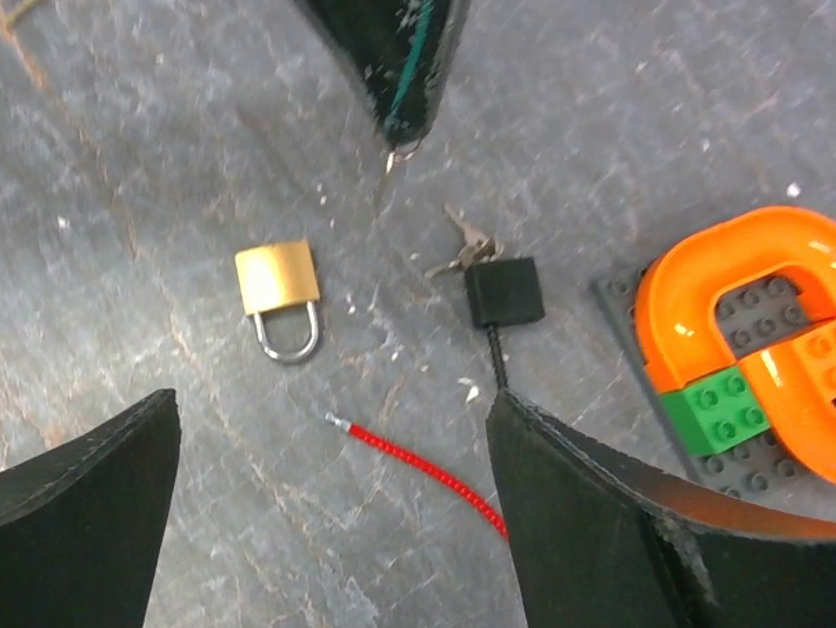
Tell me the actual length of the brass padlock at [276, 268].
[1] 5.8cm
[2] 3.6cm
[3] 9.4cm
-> [1] 5.8cm
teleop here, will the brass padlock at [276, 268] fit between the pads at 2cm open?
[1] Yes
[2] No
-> [2] No
